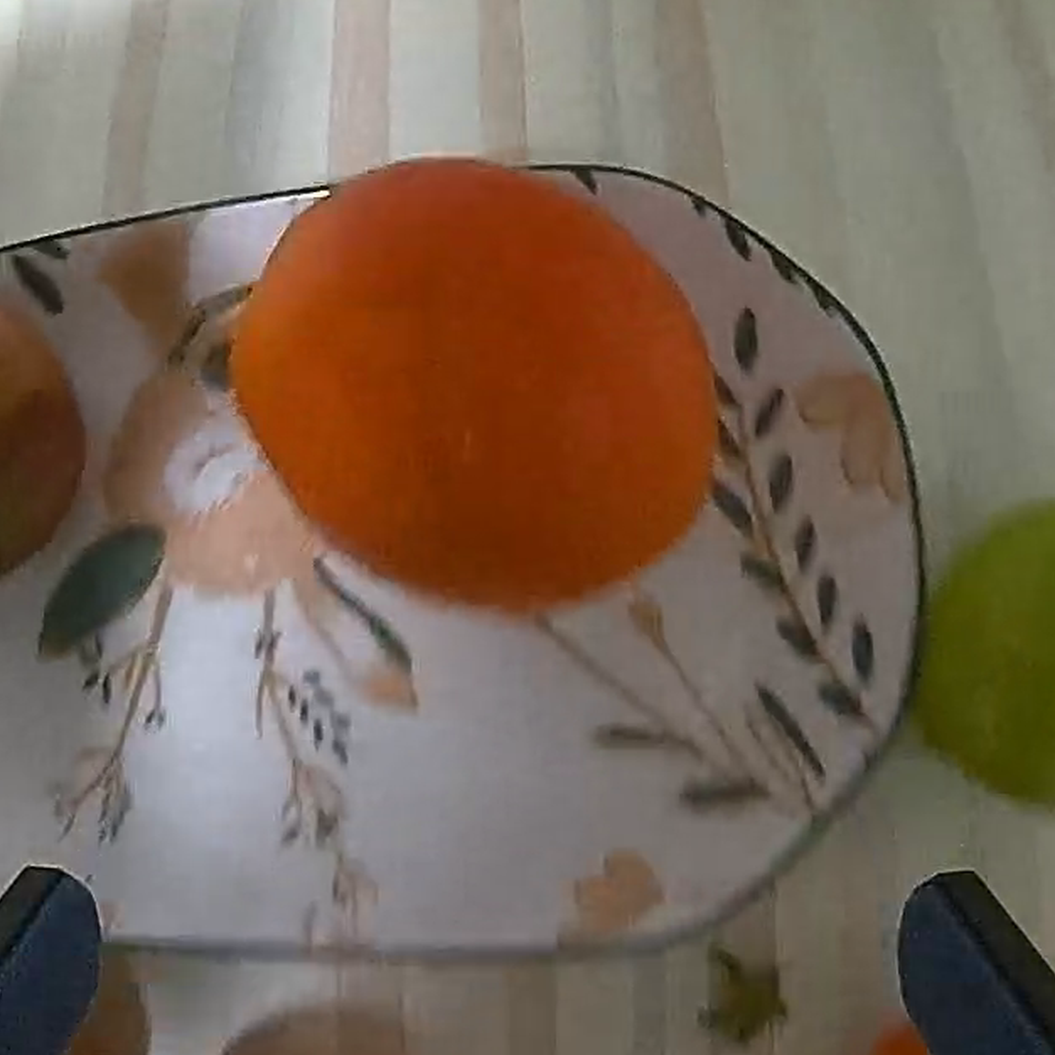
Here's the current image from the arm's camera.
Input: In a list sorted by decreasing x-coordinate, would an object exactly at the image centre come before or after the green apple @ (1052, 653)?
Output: After
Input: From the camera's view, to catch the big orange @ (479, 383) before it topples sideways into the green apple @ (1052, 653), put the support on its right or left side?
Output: Right
